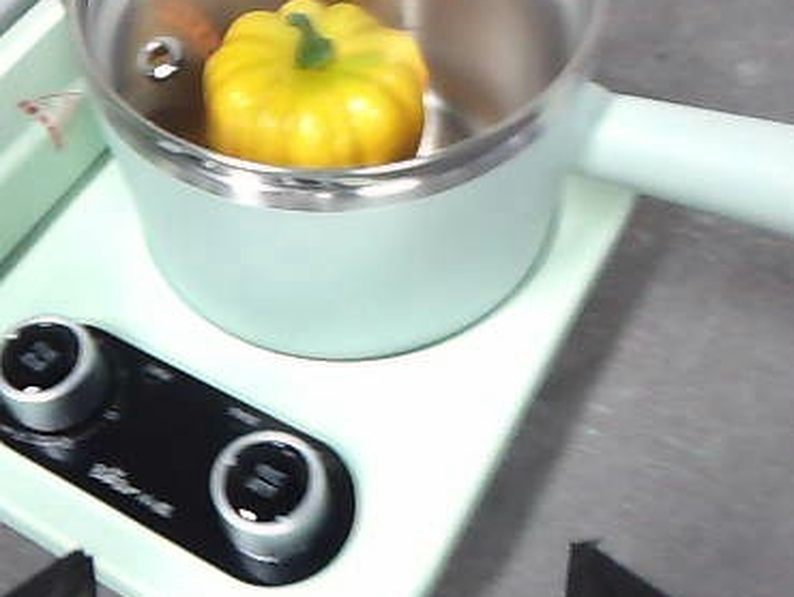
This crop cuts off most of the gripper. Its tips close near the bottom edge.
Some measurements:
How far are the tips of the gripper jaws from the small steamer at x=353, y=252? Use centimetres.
Around 16.1cm to the small steamer at x=353, y=252.

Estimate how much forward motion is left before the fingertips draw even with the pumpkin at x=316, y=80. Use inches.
Approx. 8.9in.

